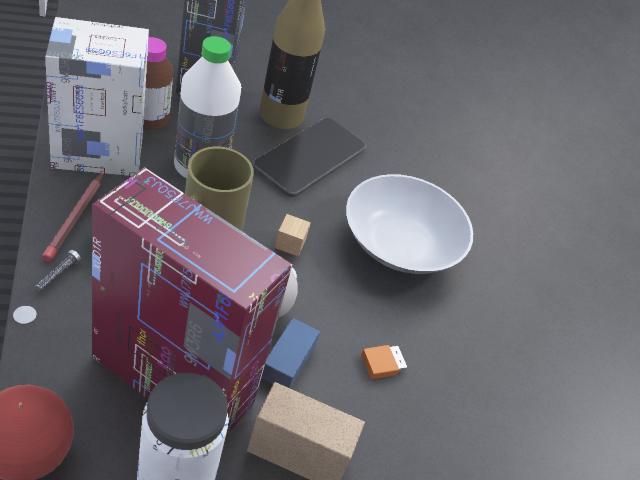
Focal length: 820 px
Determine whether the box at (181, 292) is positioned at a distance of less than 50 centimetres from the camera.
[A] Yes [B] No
[B] No
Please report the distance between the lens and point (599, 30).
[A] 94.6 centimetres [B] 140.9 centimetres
[B] 140.9 centimetres
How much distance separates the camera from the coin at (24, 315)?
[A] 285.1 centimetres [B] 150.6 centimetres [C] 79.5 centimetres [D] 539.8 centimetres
[C] 79.5 centimetres
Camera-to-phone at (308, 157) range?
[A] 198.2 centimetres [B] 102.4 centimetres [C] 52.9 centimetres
[B] 102.4 centimetres
